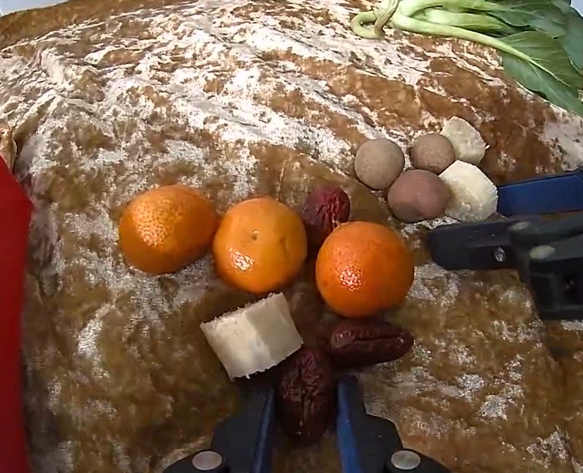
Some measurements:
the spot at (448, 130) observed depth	7.0 in
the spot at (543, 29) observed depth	9.5 in
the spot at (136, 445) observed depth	3.8 in
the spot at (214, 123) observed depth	6.7 in
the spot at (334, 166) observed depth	6.7 in
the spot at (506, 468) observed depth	3.6 in
